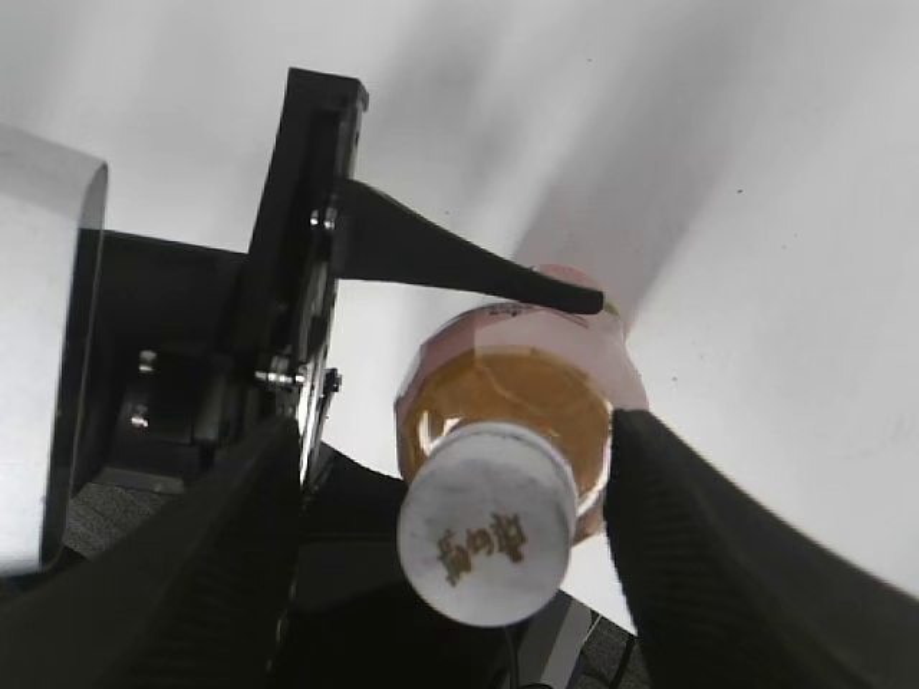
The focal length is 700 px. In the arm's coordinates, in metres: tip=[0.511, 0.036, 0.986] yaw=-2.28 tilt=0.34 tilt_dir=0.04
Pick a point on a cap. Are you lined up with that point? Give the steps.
Cap: pixel (490, 524)
Spot straight below the gripper: (456, 466)
Gap right in the image: about 0.007 m
Gap up in the image: about -0.008 m
Image right, in the arm's axes = (cos(yaw), sin(yaw)) = (cos(-2.28), sin(-2.28)) = (-0.651, -0.759)
Image up, in the arm's axes = (-sin(yaw), cos(yaw)) = (0.759, -0.651)
Move = gap right * image right + gap up * image up = 0.007 * (-0.651, -0.759) + (-0.008) * (0.759, -0.651) = (-0.011, 0.000) m
Goal = tip + move = (0.511, 0.036) + (-0.011, 0.000) = (0.500, 0.036) m
Distance to move = sqrt((-0.011)^2 + 0.000^2) = 0.011 m
Lined up (within 0.02 m)? 0.011 < 0.02, so yes
